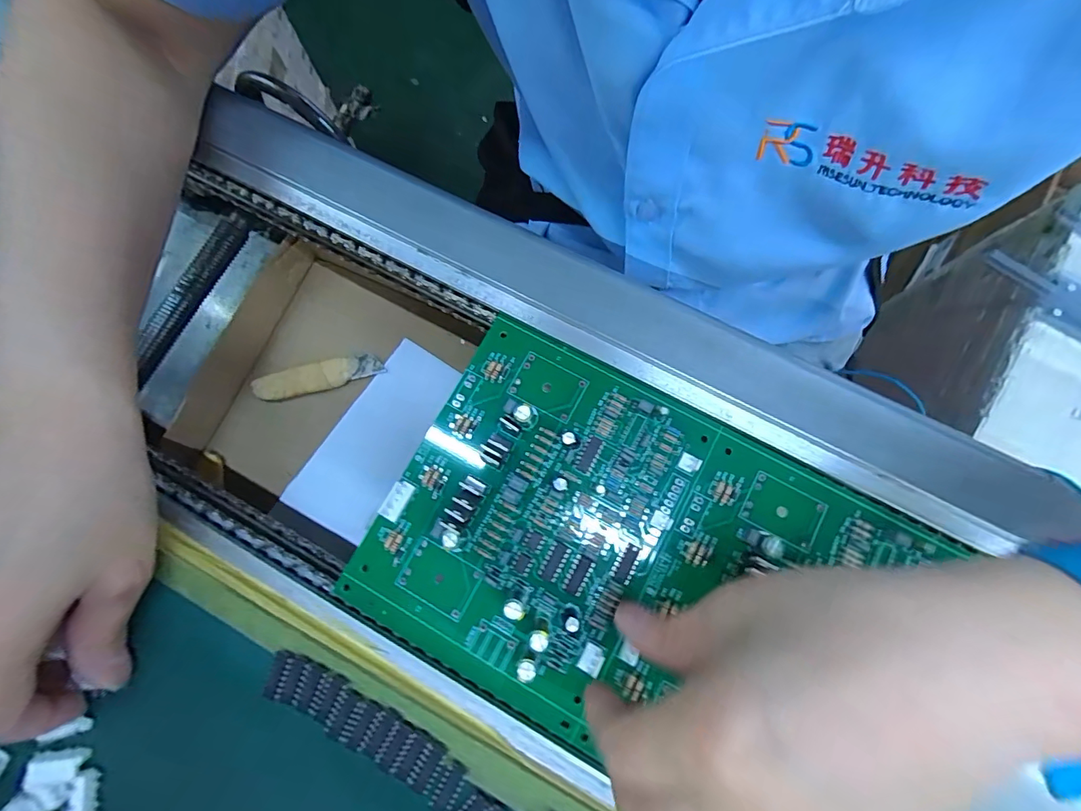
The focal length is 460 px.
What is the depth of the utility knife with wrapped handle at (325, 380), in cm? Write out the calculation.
Opposite edges: (251, 392), (382, 362)
Physical size ≈ 10.1 cm
Size in the image = sqrt((382 - 251)^2 + (392 - 362)^2) = 134 px
Distance from the camera = focal length * physical size / size in the image = 460 * 10.1 / 134 = 34.7 cm
